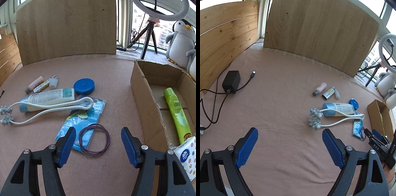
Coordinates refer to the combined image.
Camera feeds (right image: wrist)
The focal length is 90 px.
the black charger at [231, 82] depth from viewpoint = 21 centimetres
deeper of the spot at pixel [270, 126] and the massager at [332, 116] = the massager at [332, 116]
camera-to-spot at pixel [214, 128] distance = 16 centimetres
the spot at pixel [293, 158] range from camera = 19 centimetres
